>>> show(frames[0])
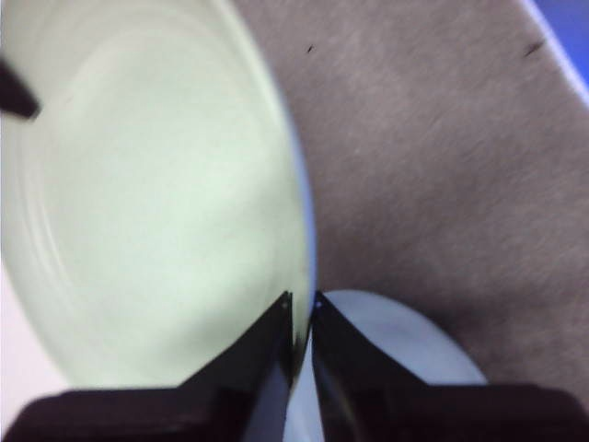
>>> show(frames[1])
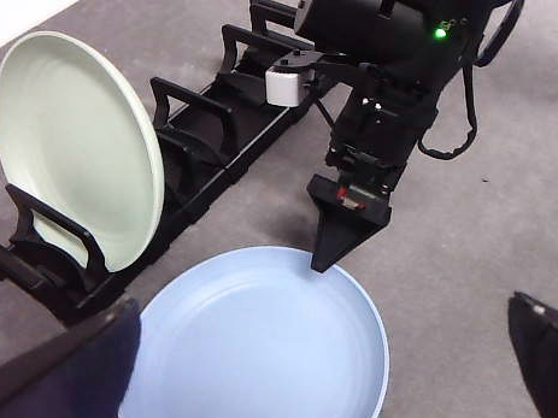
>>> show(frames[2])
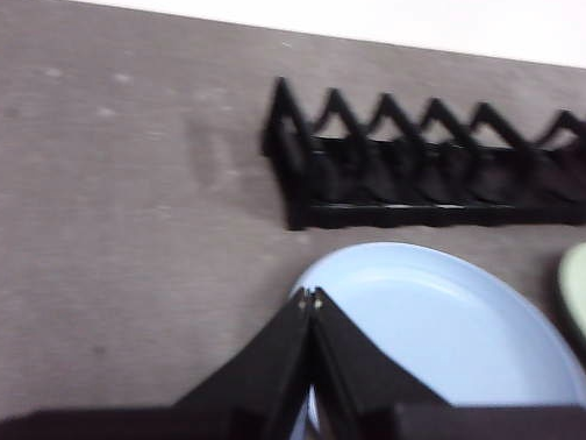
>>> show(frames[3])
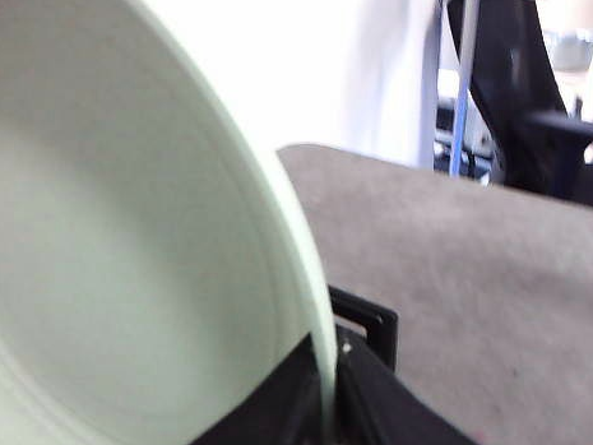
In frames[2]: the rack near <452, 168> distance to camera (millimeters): 500
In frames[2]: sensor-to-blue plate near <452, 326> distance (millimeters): 385
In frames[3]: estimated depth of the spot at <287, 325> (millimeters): 135
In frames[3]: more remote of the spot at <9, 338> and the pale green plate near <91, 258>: spot at <9, 338>
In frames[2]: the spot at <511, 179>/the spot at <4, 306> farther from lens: spot at <511, 179>
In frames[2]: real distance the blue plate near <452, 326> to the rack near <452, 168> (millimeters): 175
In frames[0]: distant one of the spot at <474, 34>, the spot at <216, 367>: spot at <474, 34>
